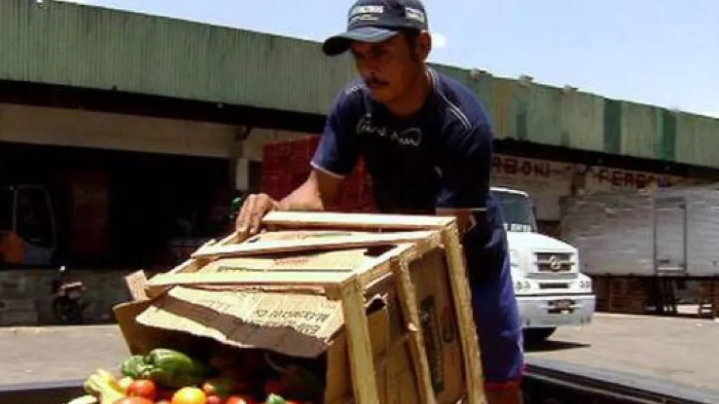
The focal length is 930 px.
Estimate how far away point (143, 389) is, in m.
3.119
